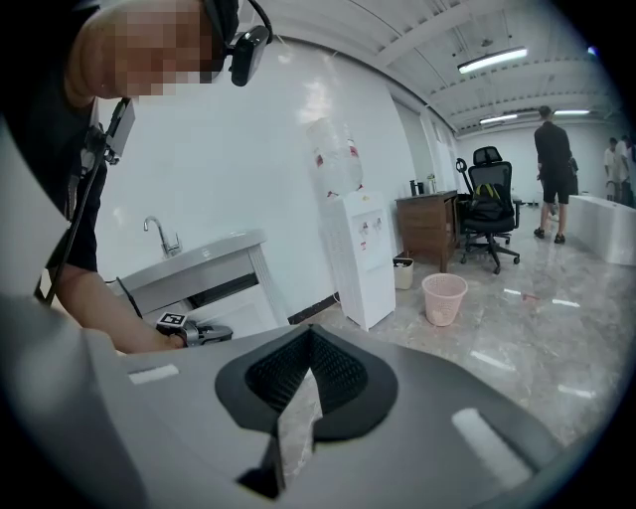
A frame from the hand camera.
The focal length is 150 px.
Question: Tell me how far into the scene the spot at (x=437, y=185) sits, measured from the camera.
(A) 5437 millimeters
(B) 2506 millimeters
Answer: (B)

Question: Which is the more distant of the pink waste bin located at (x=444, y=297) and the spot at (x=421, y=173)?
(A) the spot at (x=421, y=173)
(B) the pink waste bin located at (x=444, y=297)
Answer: (A)

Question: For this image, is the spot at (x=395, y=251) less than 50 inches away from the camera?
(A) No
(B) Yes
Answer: (A)

